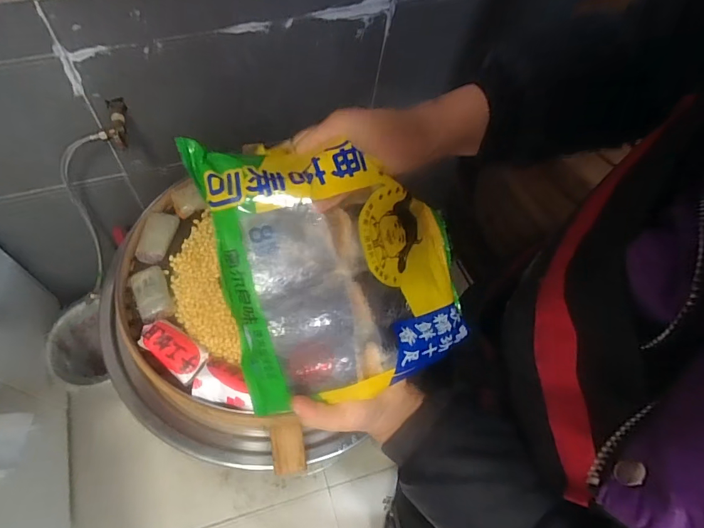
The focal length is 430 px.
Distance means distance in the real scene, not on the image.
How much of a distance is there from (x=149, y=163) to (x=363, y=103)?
52.4cm

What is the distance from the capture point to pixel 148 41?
735mm

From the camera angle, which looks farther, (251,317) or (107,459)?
(107,459)

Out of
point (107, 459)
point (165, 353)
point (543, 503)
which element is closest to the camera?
point (543, 503)

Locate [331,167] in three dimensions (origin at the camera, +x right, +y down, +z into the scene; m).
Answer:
(-0.015, -0.068, 0.298)

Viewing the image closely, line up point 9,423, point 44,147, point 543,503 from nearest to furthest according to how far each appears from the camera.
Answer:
point 543,503
point 9,423
point 44,147

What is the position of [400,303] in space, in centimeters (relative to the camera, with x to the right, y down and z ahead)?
(3.8, 3.1, 34.5)

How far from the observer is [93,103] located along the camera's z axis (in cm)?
78.9

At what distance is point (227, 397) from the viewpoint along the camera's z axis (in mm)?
615

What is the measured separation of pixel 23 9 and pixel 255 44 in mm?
380

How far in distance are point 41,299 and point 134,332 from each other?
645 millimetres

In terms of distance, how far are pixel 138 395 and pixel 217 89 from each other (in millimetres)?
618

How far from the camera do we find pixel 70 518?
3.348ft

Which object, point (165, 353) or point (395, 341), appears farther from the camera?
point (165, 353)

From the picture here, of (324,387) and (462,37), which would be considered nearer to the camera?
(324,387)

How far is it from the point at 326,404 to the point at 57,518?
3.601 feet

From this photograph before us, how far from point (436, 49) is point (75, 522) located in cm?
144.2

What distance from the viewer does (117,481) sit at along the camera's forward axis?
3.739 feet

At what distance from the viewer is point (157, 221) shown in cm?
74.9

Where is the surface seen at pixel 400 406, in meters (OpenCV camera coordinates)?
(0.042, 0.128, 0.387)

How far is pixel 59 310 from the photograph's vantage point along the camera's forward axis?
116.4cm

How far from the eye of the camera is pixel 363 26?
0.888 meters

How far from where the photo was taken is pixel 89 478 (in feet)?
3.620
